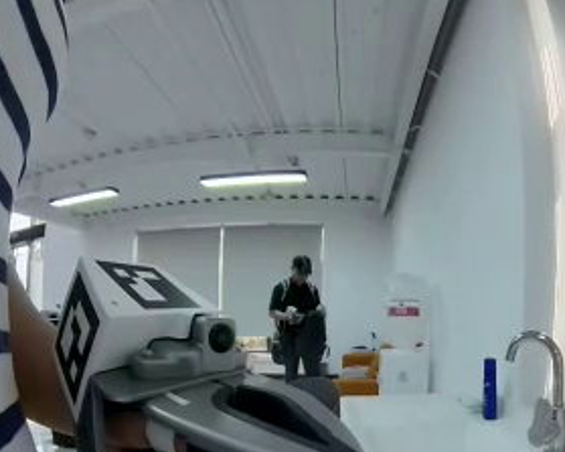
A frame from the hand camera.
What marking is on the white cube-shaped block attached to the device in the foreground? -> It has black and white square marker patterns on its faces.
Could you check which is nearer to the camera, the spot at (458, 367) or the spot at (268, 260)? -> spot at (458, 367)
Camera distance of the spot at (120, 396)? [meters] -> 0.12
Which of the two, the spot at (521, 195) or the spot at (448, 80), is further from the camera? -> spot at (448, 80)
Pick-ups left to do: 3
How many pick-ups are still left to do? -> 3 pick-ups
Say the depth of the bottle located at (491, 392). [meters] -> 0.61
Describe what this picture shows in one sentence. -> A grey hand-held device with a small camera and a white block is held in the foreground of a white room, with a person in dark clothes standing in the background and a tap on the right.
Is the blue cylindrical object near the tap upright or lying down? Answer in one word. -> Upright
